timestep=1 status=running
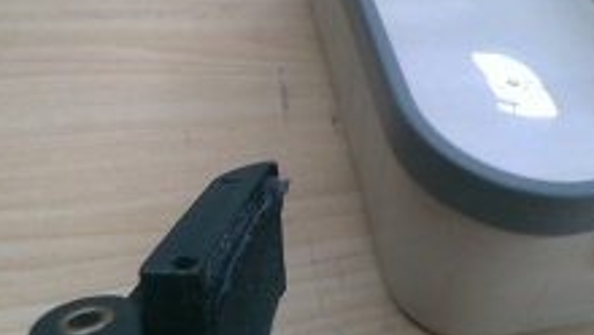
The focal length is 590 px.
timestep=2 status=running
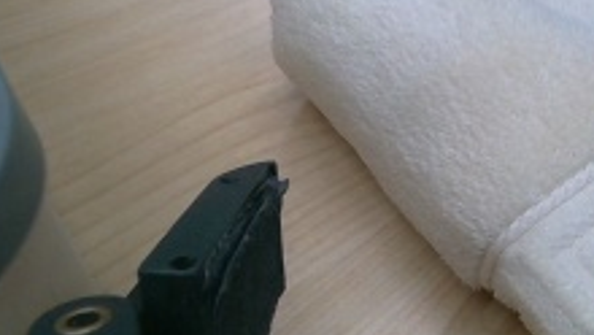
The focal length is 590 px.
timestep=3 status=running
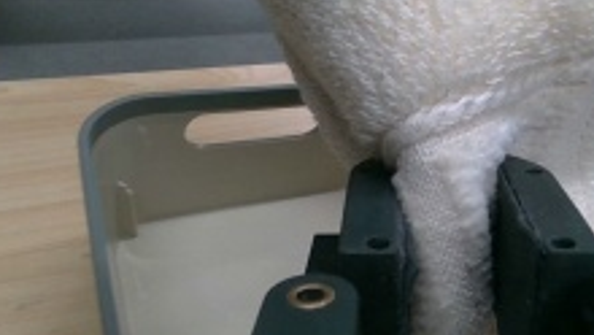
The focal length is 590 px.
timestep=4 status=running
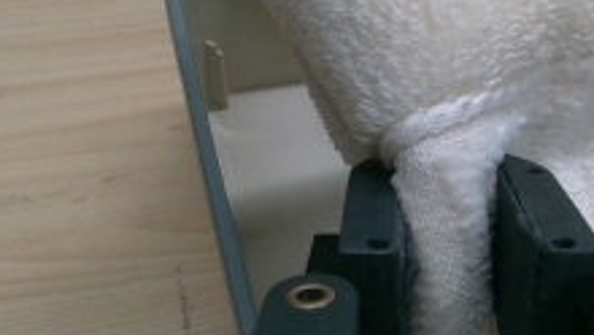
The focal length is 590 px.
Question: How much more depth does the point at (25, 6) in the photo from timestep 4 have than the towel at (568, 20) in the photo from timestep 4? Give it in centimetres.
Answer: 26.2 cm

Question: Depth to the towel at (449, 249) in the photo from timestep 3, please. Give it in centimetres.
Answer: 8.9 cm

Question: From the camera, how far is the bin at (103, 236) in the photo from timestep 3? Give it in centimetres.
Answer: 25.3 cm

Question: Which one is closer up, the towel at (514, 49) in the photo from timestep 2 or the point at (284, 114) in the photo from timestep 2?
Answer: The towel at (514, 49) in the photo from timestep 2

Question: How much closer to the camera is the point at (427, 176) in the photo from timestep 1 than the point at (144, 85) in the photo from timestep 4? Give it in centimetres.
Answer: 19.1 cm

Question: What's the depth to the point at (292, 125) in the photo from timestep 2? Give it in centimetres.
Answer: 22.7 cm

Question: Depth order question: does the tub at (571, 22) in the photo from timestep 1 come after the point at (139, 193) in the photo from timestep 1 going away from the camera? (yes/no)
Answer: Yes

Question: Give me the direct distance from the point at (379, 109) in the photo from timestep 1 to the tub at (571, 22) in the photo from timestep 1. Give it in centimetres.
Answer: 23.5 cm

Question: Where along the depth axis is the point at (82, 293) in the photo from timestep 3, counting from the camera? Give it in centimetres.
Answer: 33.5 cm

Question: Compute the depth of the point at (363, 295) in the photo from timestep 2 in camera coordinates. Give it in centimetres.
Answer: 18.2 cm

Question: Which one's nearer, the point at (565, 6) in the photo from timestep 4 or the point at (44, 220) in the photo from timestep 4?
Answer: The point at (565, 6) in the photo from timestep 4

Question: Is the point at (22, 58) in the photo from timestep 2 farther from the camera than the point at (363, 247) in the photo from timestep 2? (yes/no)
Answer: Yes

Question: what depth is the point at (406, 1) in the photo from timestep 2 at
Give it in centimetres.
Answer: 18.1 cm

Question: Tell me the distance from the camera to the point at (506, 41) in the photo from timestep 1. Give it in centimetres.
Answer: 31.1 cm

